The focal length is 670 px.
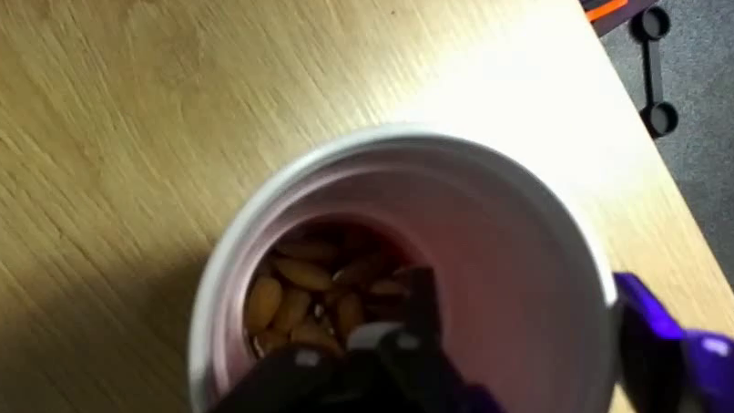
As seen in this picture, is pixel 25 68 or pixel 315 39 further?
pixel 315 39

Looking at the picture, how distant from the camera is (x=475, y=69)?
0.28 meters

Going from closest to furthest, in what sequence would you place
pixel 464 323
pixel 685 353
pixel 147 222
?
pixel 685 353
pixel 464 323
pixel 147 222

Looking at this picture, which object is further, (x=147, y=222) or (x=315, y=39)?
(x=315, y=39)

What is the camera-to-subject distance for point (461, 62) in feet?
0.90

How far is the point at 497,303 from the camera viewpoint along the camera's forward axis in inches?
7.87

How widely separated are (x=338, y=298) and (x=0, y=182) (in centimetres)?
12.1

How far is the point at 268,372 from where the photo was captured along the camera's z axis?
112 mm

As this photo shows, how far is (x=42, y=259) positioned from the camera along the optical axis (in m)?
0.23

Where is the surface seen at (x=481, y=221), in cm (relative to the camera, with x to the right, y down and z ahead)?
(3.3, 0.5, 19.2)

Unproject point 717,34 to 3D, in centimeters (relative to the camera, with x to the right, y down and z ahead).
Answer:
(23.0, -11.3, 44.1)

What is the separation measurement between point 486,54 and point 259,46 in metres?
0.09

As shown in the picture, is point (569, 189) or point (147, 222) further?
point (569, 189)

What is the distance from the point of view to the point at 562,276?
0.17 metres

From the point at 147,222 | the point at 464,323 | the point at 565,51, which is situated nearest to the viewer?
the point at 464,323

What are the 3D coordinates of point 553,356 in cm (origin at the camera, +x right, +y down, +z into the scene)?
(5.0, 4.0, 17.6)

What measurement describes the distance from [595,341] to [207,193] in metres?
0.15

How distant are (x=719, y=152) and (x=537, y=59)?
0.22 metres

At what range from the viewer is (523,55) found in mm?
281

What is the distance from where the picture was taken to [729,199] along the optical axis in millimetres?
434

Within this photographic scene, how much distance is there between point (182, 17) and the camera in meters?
0.25

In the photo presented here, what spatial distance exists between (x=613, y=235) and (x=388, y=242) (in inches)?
4.19

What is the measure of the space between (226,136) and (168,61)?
33mm
